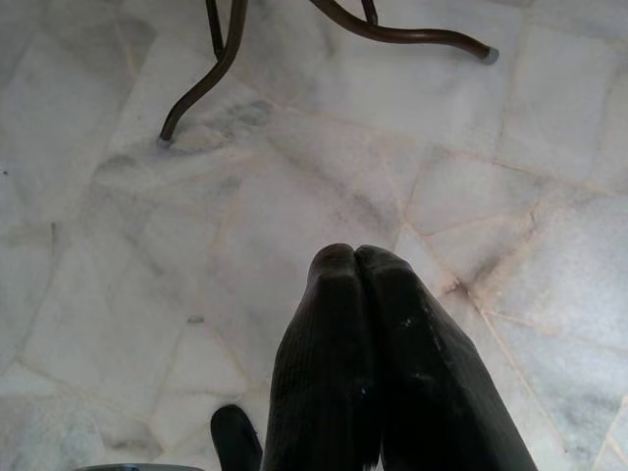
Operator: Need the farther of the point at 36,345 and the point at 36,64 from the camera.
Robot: the point at 36,64
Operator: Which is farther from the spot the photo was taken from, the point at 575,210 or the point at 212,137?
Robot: the point at 212,137
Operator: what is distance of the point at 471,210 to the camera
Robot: around 66.3 centimetres
